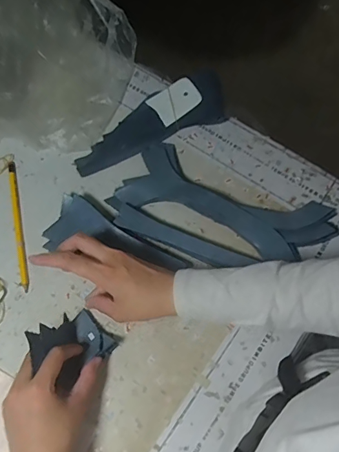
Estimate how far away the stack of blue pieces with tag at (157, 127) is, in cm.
58.1
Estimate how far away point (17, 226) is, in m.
0.538
